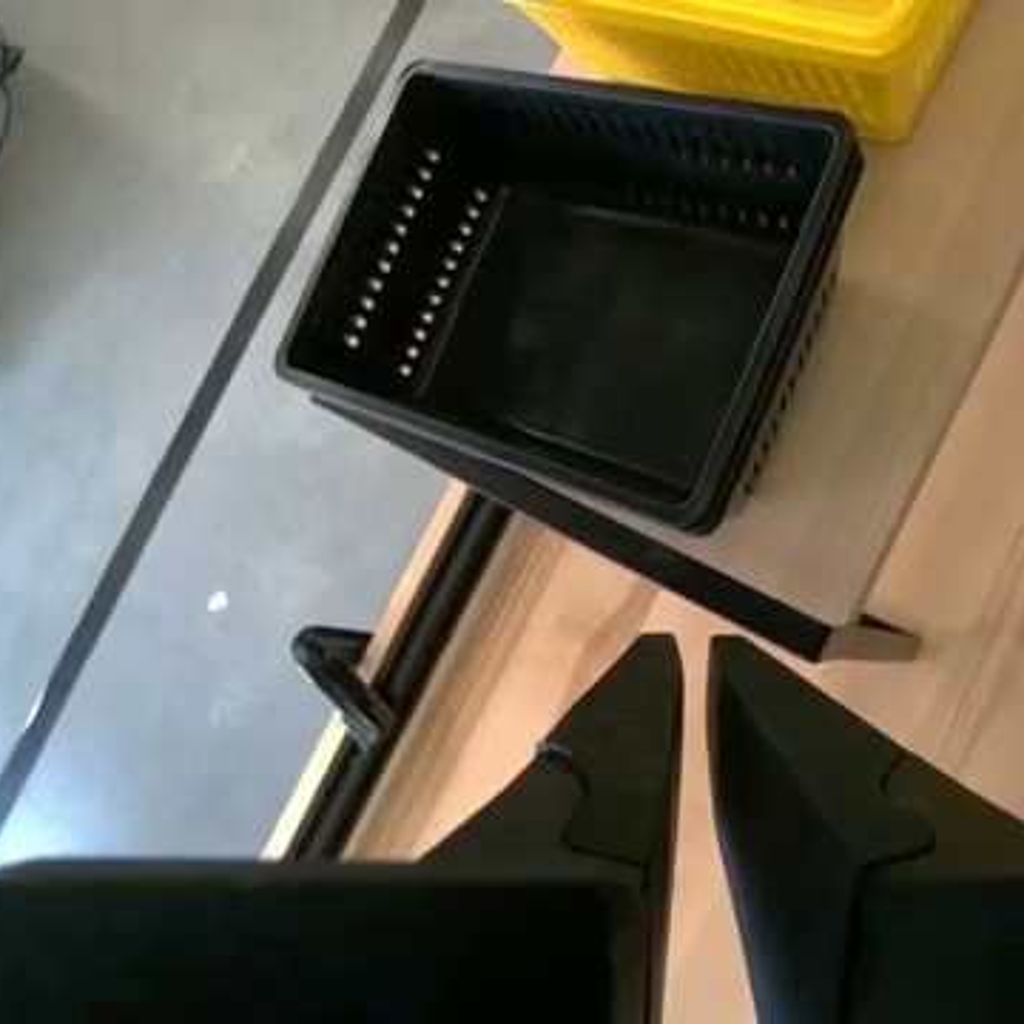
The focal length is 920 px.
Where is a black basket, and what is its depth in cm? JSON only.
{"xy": [564, 311], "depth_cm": 34.1}
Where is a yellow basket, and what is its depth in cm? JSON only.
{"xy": [840, 55], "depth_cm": 25.9}
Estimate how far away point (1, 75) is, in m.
2.419
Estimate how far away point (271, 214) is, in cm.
190.0
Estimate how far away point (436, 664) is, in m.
0.498
